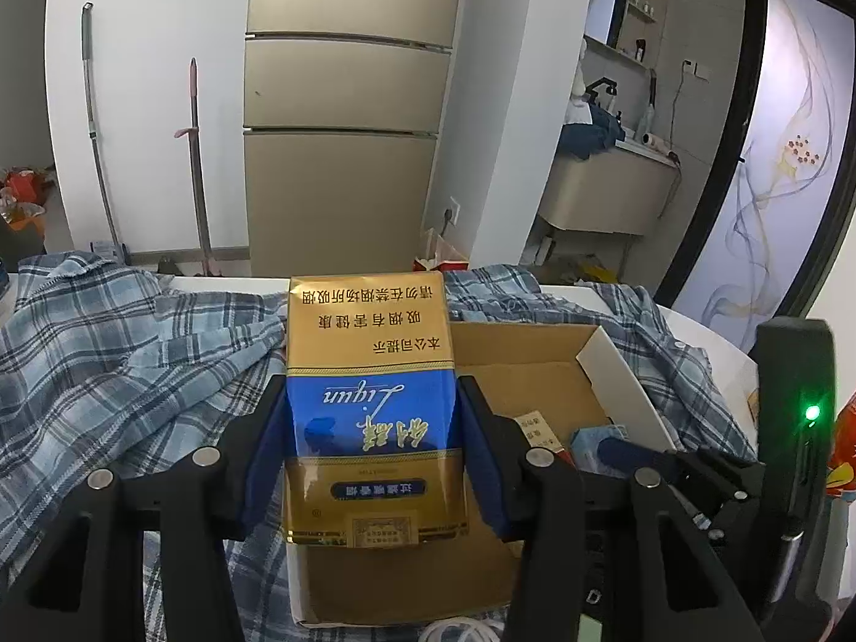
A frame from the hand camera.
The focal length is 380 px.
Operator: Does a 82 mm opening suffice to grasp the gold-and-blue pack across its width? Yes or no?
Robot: yes
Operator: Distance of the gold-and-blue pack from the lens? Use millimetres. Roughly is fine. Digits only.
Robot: 104
